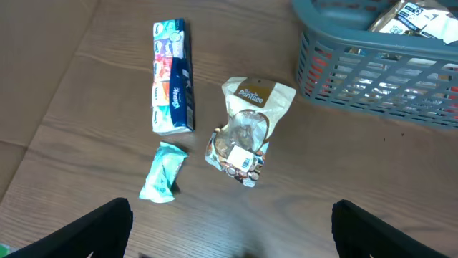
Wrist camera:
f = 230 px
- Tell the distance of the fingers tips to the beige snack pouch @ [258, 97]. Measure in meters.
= 0.391
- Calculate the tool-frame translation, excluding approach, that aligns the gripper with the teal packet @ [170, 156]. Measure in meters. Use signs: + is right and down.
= [-0.119, 0.179]
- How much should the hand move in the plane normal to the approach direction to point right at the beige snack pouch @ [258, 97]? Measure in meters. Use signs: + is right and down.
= [0.056, 0.078]
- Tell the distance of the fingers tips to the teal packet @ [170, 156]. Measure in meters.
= 0.384
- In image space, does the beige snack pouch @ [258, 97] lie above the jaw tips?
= yes
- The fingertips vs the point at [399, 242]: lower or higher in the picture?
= higher
